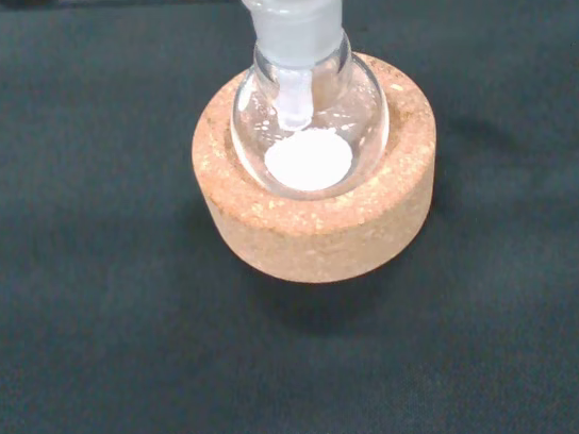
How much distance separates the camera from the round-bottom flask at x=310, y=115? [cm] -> 18.5 cm
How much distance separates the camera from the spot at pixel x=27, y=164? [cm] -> 25.0 cm
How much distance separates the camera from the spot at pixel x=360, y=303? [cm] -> 19.9 cm
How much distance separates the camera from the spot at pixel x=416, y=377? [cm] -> 18.4 cm
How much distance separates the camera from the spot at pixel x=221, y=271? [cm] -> 21.2 cm
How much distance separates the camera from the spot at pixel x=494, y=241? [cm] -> 20.6 cm
